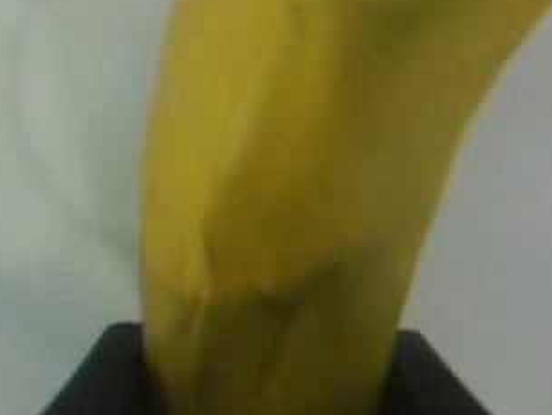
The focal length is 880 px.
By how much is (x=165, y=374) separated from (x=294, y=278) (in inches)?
0.76

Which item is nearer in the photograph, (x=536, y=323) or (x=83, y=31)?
(x=83, y=31)

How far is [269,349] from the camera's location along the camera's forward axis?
0.096 meters

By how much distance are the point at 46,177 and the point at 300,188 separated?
0.459 ft

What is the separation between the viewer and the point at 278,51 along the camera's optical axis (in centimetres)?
8.4

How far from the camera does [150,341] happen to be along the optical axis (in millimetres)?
101

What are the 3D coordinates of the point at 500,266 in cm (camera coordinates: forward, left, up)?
(26.8, -6.7, -1.7)

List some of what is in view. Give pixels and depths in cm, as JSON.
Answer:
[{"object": "banana", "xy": [392, 64], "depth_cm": 8.8}]

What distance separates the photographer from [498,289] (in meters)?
0.270

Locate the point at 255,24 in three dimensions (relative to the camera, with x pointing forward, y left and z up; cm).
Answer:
(8.4, 0.2, 1.8)

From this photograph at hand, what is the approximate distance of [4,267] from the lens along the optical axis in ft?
0.713

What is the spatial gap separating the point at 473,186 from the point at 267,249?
17.8 centimetres

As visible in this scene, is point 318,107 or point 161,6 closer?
point 318,107

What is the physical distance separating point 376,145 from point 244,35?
1.8cm

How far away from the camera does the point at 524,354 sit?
0.279 meters

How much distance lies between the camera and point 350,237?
9.4 centimetres

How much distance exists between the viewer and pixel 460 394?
0.101 metres

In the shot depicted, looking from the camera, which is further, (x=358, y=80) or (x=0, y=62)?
(x=0, y=62)
